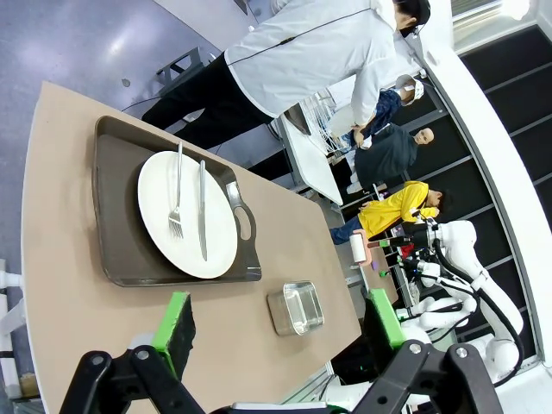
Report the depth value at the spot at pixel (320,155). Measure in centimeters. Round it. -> Approx. 181 centimeters
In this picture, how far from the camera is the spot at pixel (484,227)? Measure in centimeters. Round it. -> Approx. 325 centimeters
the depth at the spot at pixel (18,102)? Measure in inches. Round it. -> Approx. 42 inches
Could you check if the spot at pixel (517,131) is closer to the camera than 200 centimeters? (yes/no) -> No
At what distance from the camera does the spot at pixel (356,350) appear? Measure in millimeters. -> Approx. 2114 millimeters
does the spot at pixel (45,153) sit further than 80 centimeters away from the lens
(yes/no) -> No
